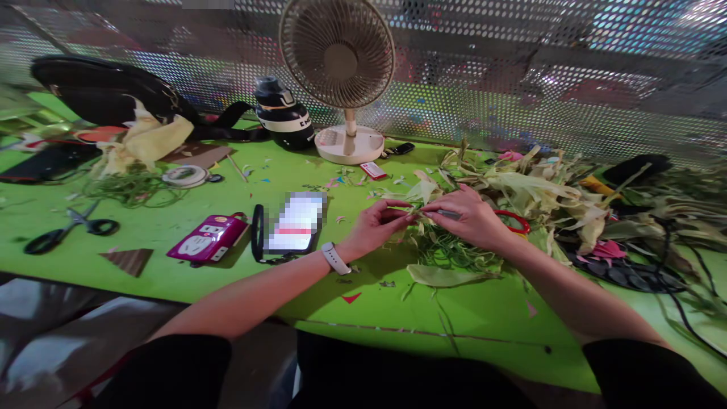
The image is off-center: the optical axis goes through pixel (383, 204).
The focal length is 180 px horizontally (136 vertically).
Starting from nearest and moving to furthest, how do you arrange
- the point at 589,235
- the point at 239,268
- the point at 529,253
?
the point at 529,253 < the point at 239,268 < the point at 589,235

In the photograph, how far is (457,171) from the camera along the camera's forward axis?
476 mm

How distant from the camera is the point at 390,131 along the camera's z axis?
0.56m

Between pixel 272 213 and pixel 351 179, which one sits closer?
pixel 272 213

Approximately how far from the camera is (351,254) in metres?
0.25

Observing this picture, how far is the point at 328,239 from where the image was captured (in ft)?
1.11

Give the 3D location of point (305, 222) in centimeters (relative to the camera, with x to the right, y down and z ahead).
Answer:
(-18.3, 5.7, 41.5)

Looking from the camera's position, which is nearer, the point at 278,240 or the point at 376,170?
the point at 278,240

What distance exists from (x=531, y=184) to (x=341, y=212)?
38.3 centimetres

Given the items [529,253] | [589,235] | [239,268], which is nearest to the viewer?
[529,253]

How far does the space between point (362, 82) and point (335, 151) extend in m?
0.19

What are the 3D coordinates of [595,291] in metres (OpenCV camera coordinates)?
(0.257, 0.139, 0.216)

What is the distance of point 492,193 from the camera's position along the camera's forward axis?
424 millimetres

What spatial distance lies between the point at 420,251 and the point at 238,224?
337 millimetres

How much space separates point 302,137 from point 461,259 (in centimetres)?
51.6

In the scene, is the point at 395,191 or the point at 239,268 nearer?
the point at 239,268

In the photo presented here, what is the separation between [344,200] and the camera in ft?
1.31

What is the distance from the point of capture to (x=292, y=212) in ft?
1.33

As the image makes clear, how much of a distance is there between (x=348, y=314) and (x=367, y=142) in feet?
1.61

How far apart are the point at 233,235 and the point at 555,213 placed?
2.219 ft

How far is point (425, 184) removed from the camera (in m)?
0.39

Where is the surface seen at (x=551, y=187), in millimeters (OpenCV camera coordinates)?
(312, -41, 330)

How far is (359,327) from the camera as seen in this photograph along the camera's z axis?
252 mm
